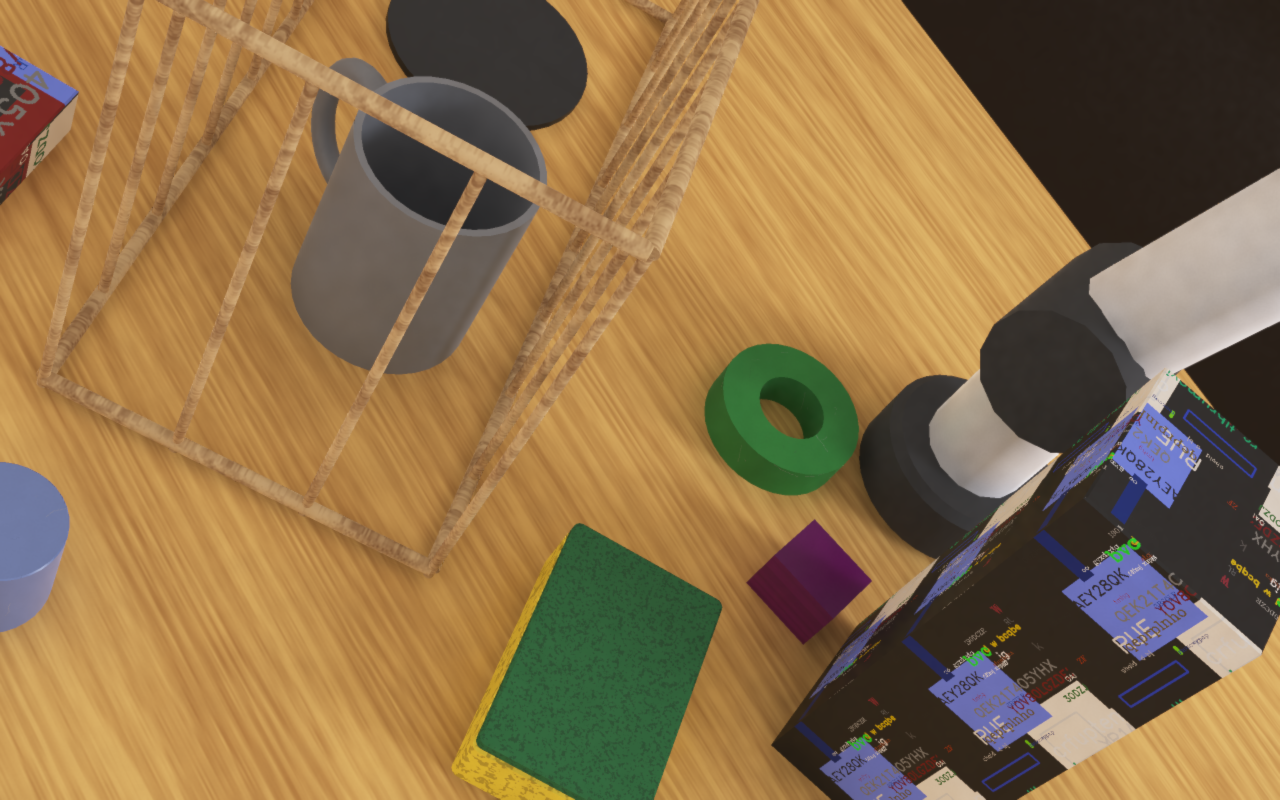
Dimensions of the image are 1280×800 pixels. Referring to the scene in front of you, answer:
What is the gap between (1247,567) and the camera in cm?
51.5

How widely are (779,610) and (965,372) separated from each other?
194mm

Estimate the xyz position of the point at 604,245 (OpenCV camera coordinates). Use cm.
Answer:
(-1.3, -5.7, 60.7)

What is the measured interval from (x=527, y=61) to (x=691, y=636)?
316mm

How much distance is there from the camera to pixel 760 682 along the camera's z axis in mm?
672

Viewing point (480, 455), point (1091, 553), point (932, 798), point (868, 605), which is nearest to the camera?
point (1091, 553)

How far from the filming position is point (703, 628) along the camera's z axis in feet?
2.075

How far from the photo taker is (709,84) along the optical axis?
52.5cm

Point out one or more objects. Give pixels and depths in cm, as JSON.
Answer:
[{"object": "block", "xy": [809, 582], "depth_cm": 67.6}, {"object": "sponge", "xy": [590, 679], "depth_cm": 60.0}]

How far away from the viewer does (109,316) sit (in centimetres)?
63.8

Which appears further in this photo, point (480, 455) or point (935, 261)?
point (935, 261)

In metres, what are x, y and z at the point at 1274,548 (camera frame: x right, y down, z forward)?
(0.200, 0.047, 0.524)

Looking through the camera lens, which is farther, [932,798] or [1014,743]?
[932,798]

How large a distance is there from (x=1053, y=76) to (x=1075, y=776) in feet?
2.295

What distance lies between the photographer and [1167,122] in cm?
120.3

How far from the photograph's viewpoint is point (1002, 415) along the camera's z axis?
68.0 centimetres

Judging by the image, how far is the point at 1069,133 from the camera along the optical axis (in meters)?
1.270

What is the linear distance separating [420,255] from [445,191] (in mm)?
83
